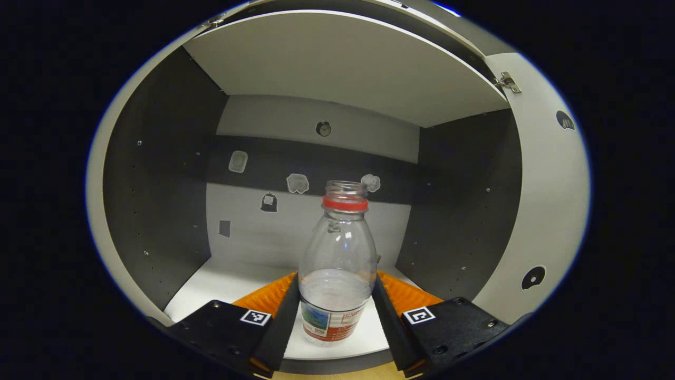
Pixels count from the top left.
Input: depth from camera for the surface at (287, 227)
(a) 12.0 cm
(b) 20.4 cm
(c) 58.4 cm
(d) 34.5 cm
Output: (d)
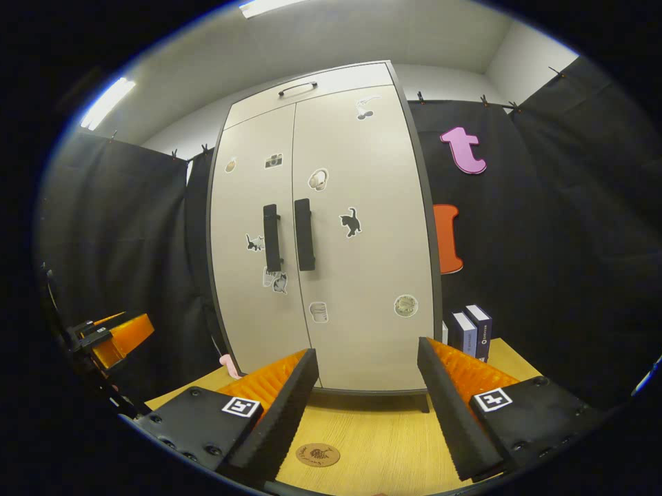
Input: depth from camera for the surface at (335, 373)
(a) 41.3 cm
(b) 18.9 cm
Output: (a)
